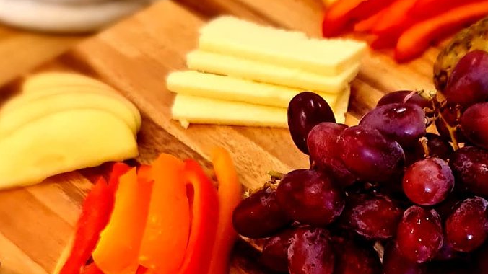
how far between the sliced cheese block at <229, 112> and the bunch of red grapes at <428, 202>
14.5 cm
